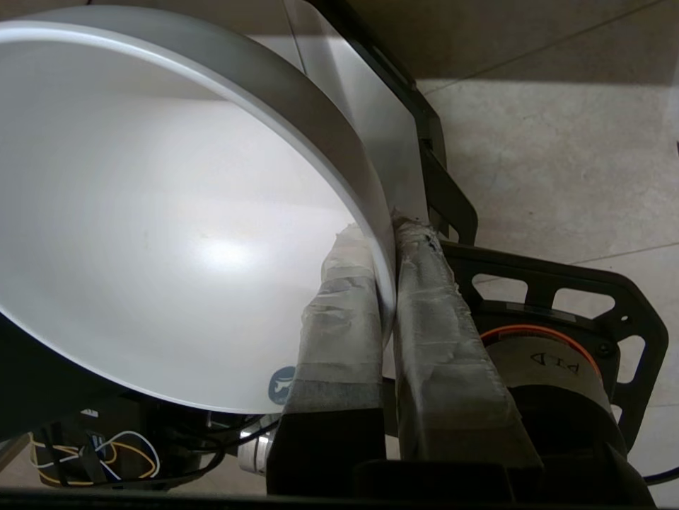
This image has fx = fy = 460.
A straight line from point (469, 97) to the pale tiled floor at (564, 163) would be 17 cm long.
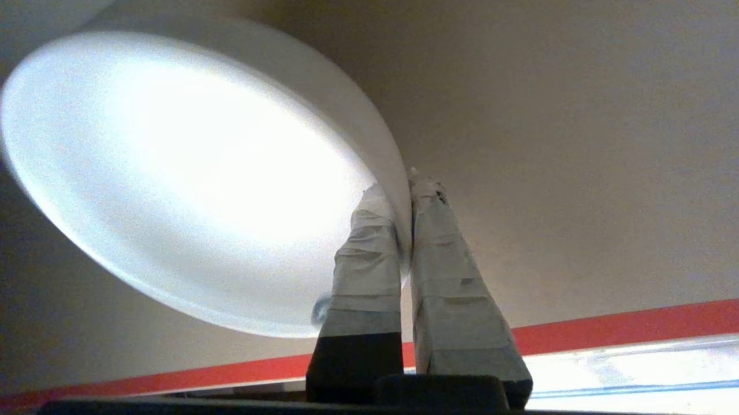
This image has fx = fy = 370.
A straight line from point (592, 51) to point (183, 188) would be 17 cm long.
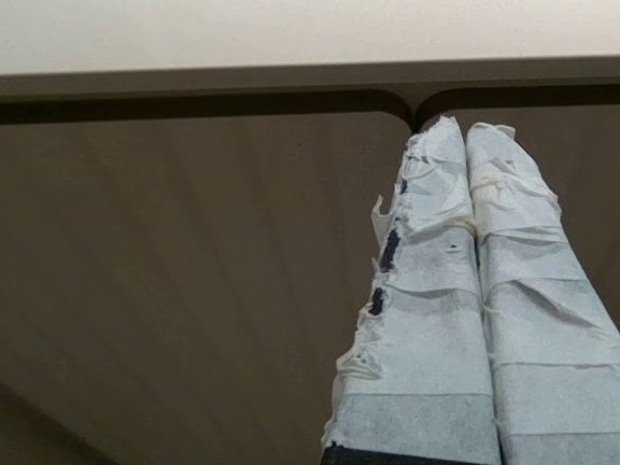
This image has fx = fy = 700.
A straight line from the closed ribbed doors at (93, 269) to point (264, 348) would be 19 cm long.
